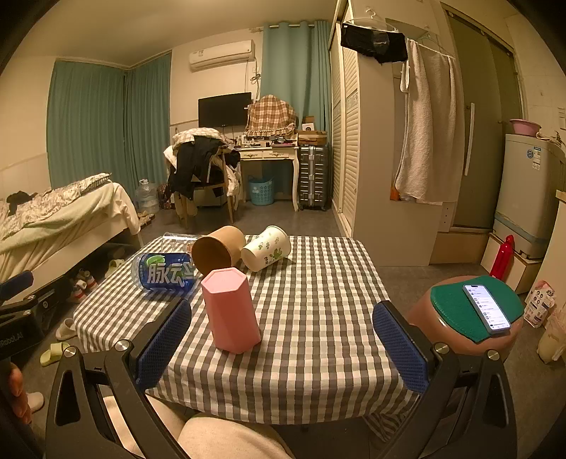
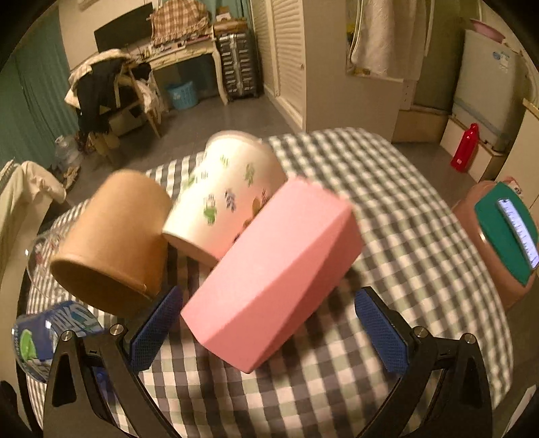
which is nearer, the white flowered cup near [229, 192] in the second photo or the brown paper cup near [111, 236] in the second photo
brown paper cup
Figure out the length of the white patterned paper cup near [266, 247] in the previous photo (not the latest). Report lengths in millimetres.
102
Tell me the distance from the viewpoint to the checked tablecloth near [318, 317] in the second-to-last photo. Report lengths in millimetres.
301
